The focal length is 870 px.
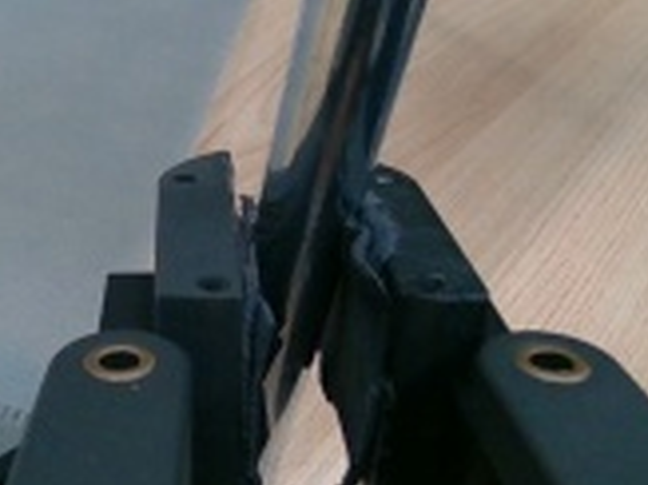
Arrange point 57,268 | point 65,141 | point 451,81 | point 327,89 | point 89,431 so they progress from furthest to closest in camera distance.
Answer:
point 451,81 → point 65,141 → point 57,268 → point 327,89 → point 89,431

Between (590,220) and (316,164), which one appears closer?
(316,164)

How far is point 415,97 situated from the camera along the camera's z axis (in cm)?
28.0

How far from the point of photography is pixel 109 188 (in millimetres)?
213

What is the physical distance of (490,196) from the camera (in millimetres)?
250

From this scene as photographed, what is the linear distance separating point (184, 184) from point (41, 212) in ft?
0.370

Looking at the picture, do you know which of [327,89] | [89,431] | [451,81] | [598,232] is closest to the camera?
[89,431]

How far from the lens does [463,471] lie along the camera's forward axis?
8.4 cm

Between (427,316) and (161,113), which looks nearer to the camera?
(427,316)

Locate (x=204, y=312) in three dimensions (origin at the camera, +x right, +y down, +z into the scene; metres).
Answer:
(-0.011, 0.006, 0.078)

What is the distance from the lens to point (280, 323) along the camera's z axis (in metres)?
0.096

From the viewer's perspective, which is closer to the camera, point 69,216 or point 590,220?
point 69,216

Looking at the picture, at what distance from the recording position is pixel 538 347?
79 millimetres

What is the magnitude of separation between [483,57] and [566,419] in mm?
257

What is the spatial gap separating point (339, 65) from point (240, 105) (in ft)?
0.573

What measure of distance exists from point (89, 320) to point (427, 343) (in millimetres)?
116

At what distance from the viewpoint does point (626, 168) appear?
27.8 centimetres

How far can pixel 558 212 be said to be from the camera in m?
0.252

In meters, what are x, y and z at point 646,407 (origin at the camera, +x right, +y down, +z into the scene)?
(0.025, 0.013, 0.072)

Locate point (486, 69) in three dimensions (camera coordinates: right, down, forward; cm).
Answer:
(5.4, -5.9, 30.5)

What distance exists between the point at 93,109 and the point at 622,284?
5.82 inches

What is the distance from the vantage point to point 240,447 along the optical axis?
0.082 meters
